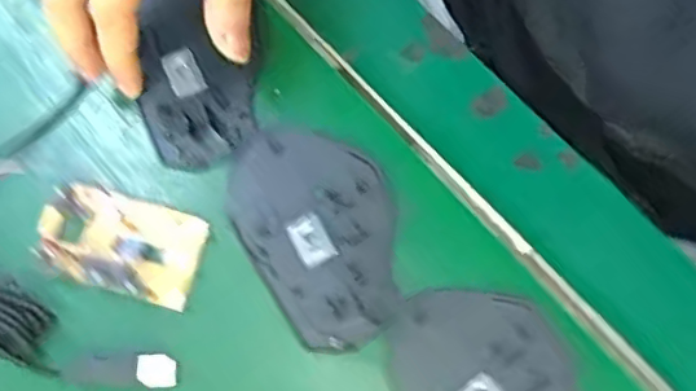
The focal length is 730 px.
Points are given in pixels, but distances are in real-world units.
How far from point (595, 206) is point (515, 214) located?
0.038m

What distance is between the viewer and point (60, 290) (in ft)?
1.161

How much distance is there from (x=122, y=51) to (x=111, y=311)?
0.124 metres

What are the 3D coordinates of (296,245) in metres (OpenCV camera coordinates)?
(-0.025, 0.024, 0.350)

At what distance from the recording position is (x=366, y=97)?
37.2 centimetres

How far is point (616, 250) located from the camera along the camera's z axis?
349 millimetres

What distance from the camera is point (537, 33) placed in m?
0.399

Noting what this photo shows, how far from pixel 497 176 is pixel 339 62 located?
0.322 feet

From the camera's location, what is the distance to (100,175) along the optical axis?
361 mm

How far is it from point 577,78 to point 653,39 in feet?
0.201

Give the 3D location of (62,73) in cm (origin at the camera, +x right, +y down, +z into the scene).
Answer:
(-14.8, -6.3, 37.7)

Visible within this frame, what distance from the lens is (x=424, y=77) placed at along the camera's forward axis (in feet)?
1.194

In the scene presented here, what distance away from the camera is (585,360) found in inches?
13.14

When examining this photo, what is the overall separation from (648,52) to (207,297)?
233mm

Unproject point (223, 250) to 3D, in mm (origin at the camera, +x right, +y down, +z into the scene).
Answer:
(-60, 27, 351)

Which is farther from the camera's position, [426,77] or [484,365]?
[426,77]

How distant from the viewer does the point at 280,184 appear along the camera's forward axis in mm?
358

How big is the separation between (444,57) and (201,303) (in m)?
0.170

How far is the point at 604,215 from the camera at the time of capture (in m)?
0.349
